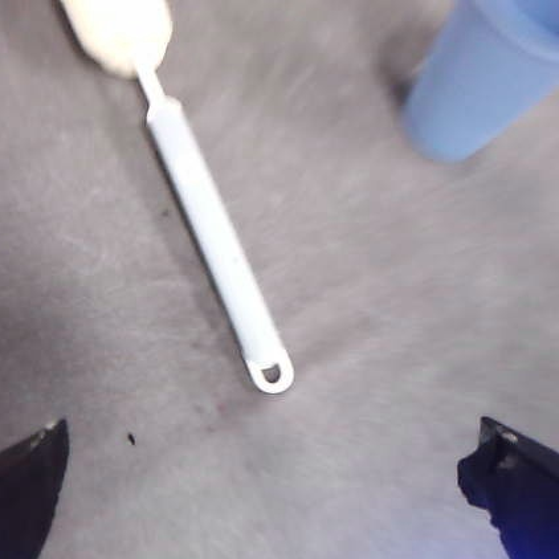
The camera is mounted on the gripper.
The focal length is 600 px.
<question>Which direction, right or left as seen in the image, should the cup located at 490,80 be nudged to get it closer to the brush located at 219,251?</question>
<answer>left</answer>
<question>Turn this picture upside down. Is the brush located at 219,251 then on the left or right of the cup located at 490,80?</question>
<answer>right</answer>
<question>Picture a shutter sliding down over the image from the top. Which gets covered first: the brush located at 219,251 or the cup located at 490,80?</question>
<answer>the cup</answer>
